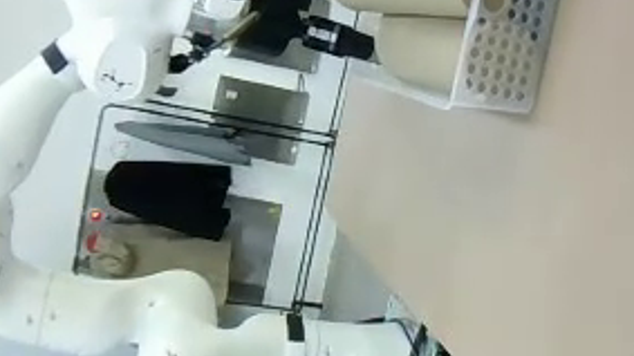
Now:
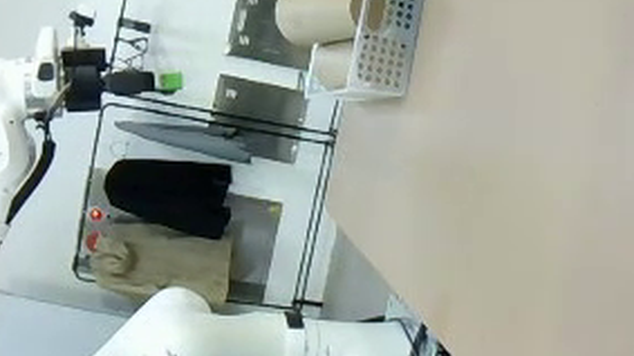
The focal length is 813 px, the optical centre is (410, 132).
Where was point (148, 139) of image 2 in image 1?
[148, 141]
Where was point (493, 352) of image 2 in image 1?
[494, 354]
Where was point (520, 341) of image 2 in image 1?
[520, 342]
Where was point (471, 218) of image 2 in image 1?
[471, 219]
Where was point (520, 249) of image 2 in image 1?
[520, 250]
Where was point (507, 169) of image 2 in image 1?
[507, 170]
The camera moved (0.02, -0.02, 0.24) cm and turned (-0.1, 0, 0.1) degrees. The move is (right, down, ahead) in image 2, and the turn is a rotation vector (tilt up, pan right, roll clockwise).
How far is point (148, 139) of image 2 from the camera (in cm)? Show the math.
Match in image 1: (148, 141)
Lens distortion: too large to triangulate
Estimated depth ≈ 405.1 cm
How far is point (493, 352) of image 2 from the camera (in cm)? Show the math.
Match in image 1: (494, 354)
Lens distortion: small
Without the rotation = (494, 354) rotated by (0.1, 0, -0.1) degrees = (494, 352)
Shift in x = 494 - 493 = 1 px, too small to triangulate
Estimated depth ≈ 60.9 cm
